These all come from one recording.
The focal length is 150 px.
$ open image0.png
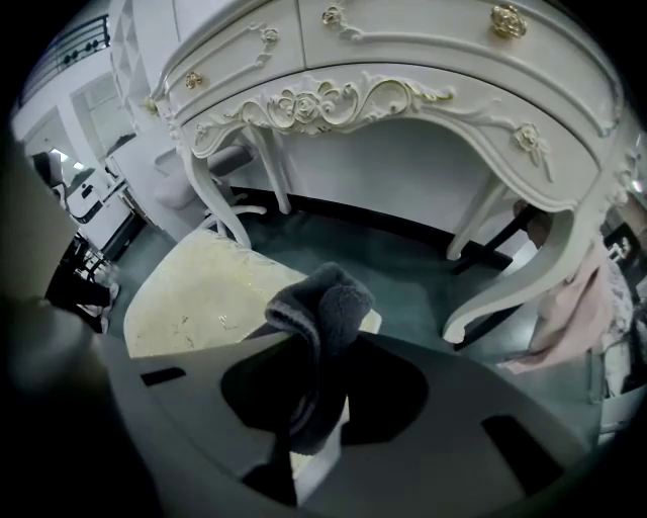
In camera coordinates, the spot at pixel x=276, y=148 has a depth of 0.632 metres.
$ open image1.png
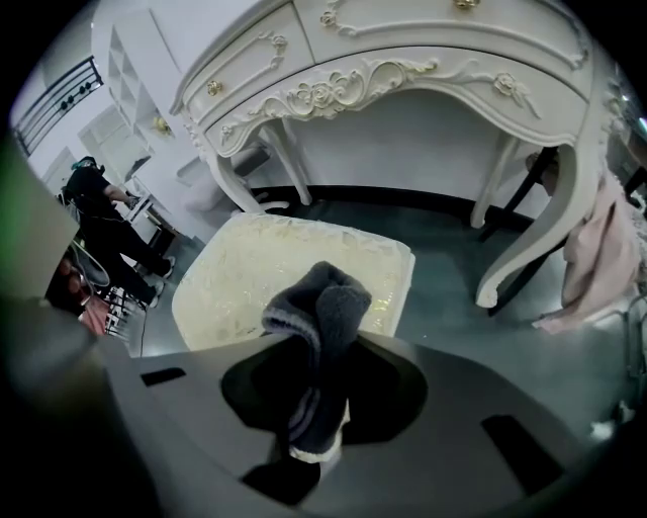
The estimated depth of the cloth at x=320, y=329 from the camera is 0.083 metres.
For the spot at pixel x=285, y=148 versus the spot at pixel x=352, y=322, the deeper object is the spot at pixel x=285, y=148.
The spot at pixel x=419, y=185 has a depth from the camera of 0.629 metres.
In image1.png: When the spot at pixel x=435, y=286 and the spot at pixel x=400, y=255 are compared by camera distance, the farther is the spot at pixel x=435, y=286.
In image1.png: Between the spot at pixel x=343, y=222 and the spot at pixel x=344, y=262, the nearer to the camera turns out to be the spot at pixel x=344, y=262.
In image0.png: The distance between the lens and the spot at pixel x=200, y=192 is 0.414 metres.
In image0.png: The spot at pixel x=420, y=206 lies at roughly 0.606 metres from the camera.
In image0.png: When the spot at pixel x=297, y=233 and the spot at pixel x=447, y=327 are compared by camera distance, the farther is the spot at pixel x=297, y=233.
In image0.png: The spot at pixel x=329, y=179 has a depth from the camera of 0.705 metres.
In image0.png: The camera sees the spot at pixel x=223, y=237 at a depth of 0.216 metres.
